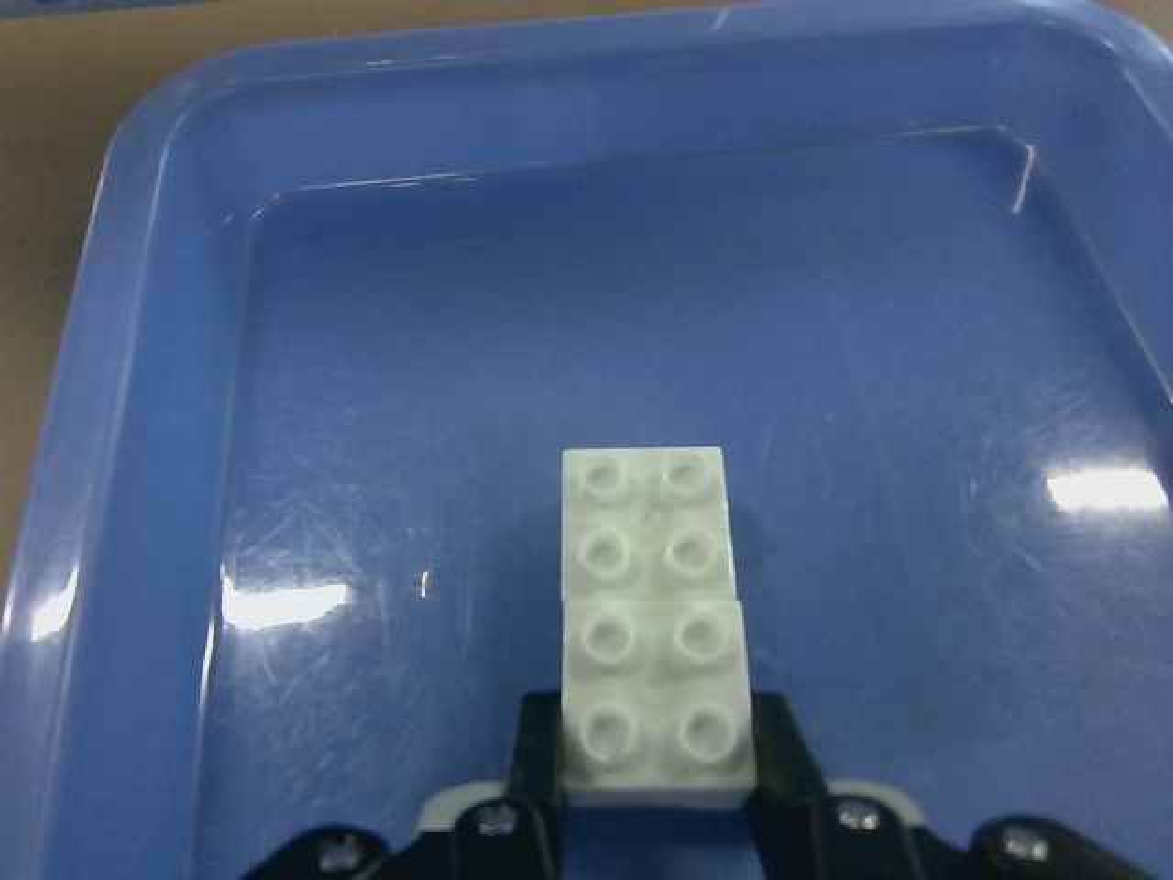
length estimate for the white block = 2.5 inches
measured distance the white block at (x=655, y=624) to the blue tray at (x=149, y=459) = 4.2 inches
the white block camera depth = 5.9 inches
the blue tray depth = 6.7 inches
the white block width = 1.2 inches
